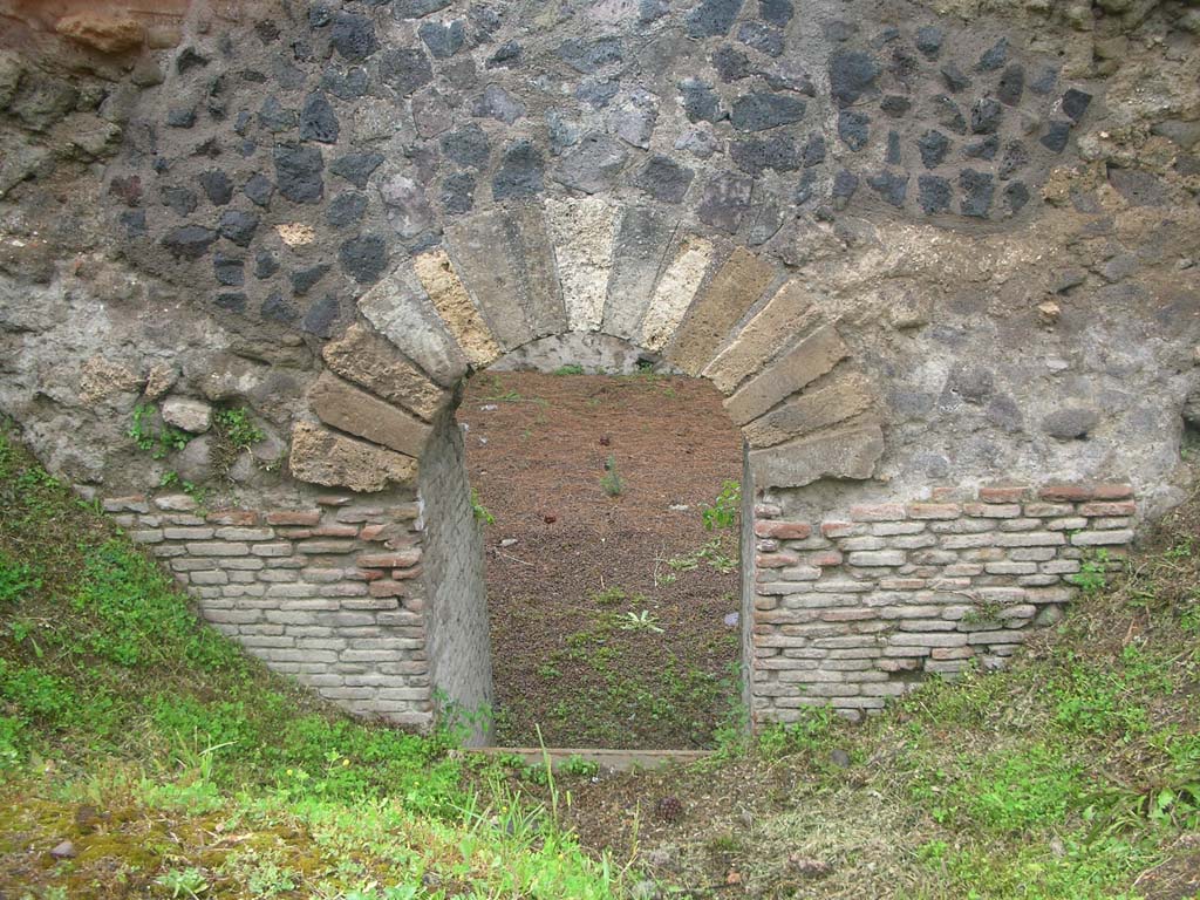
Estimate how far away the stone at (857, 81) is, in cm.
454.8
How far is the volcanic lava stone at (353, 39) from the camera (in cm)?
466.5
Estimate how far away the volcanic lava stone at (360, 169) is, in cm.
465.3
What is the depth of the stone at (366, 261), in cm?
469.5
